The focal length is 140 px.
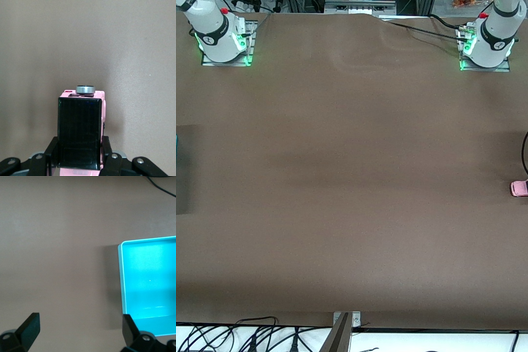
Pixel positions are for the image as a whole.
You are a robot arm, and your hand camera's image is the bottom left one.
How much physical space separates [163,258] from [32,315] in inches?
20.32

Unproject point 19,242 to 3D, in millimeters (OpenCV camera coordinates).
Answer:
(-249, -80, 524)

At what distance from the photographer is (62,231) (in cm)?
51.7

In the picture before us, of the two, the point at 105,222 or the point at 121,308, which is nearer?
the point at 105,222

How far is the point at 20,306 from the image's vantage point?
555 millimetres

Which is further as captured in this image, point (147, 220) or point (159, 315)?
point (159, 315)

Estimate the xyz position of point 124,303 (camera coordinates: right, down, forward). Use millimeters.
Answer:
(126, 134, 484)

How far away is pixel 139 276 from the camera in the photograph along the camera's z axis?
53.5 cm

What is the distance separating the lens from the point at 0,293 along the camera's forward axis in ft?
1.803

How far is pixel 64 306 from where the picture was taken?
55.3cm

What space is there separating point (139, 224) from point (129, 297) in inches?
10.98

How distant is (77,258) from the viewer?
1.735 ft

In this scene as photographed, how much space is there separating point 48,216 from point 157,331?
1.810 feet

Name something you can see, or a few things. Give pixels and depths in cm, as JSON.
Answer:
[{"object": "bin", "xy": [156, 282], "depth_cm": 53.6}]

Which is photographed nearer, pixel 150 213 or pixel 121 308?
pixel 150 213

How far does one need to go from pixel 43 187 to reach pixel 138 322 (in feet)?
1.988

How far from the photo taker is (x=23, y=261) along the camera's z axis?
1.748 feet

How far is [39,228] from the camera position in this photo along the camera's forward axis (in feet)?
1.695
